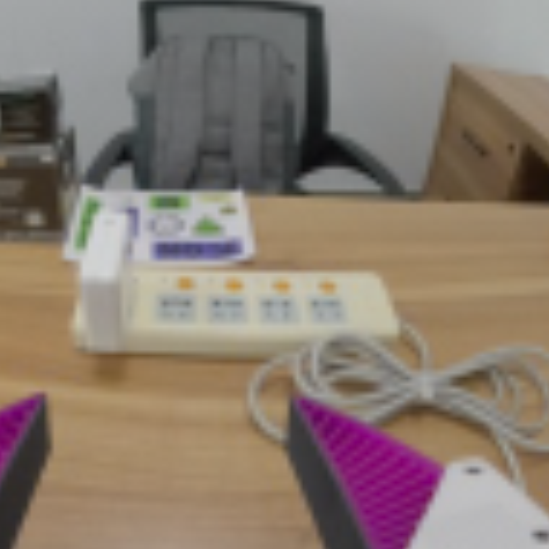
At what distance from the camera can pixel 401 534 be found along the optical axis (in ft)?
0.309

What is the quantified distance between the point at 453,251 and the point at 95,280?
41.3cm

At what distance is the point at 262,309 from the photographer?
410 millimetres

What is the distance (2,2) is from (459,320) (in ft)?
5.072

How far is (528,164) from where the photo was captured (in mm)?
1023

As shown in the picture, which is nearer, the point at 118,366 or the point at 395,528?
the point at 395,528

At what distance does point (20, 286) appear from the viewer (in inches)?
16.91

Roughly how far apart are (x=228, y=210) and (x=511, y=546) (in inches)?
20.40

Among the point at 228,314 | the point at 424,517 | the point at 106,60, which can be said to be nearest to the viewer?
the point at 424,517

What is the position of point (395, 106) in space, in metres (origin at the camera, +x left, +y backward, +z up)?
(-0.459, -1.733, 0.587)

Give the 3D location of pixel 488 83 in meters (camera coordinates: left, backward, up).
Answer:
(-0.576, -1.160, 0.462)

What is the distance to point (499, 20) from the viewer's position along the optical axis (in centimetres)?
157.1

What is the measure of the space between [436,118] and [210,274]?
1616mm

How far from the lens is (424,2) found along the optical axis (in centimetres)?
149.9

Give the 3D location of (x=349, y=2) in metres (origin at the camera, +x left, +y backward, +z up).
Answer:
(-0.280, -1.469, 0.863)

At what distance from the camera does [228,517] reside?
30.0cm

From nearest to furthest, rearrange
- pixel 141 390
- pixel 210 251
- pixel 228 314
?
1. pixel 141 390
2. pixel 228 314
3. pixel 210 251

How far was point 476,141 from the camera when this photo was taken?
1.197m

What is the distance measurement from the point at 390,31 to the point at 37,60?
1187 millimetres

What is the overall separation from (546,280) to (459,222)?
13.9 cm

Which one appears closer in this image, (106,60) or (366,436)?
(366,436)

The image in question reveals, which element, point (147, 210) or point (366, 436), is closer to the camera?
point (366, 436)

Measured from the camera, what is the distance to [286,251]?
1.739 feet
